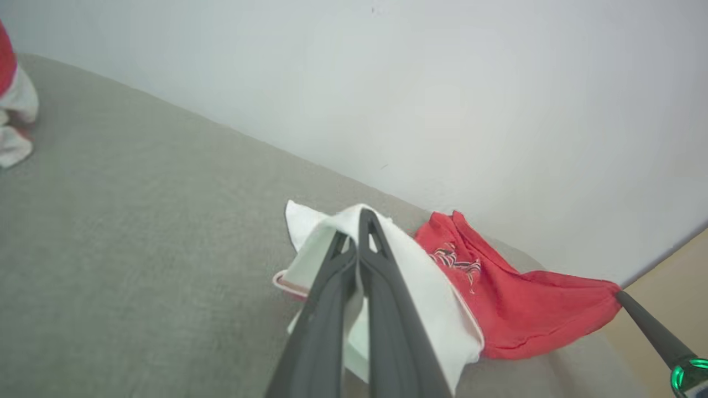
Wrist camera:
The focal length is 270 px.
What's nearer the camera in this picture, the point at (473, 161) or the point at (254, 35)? point at (254, 35)
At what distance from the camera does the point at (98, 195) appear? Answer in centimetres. 19.5
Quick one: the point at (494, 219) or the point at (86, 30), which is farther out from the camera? point at (494, 219)
